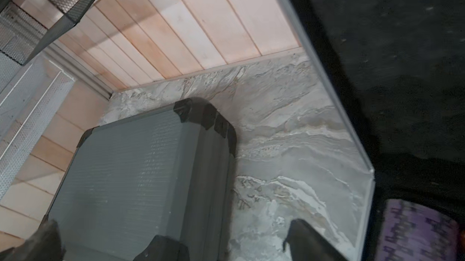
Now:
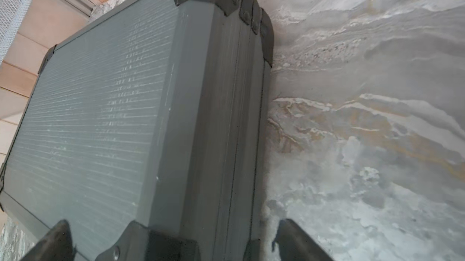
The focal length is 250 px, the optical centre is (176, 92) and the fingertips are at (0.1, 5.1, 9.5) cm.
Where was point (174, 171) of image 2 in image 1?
[178, 209]
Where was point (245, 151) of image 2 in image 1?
[216, 205]
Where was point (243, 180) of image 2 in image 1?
[214, 222]
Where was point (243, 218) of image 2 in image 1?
[214, 246]
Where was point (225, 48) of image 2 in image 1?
[206, 147]
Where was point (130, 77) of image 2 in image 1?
[153, 159]
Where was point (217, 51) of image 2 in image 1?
[201, 149]
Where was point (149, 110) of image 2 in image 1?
[166, 178]
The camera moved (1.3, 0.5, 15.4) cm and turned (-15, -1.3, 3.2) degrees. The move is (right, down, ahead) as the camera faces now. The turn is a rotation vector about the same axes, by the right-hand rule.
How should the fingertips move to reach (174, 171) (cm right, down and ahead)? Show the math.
Match in image 1: (178, 209)
Lens distortion: small, but non-square pixels can throw off triangulation
Estimated depth ≈ 12.5 cm
Right of the camera ≈ -0.1 cm
Down from the camera ≈ 3.7 cm
Offset = (right, down, depth) - fingertips = (-0.1, 3.7, 12.5) - (0.1, 5.1, 9.5) = (-0.2, -1.4, 3.0) cm
Between the fingers? no
